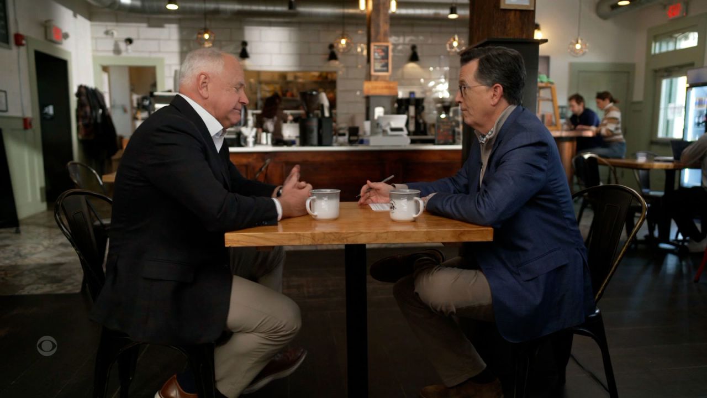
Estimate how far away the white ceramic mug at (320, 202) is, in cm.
173.3
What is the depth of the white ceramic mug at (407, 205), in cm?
167.5
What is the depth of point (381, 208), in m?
2.026
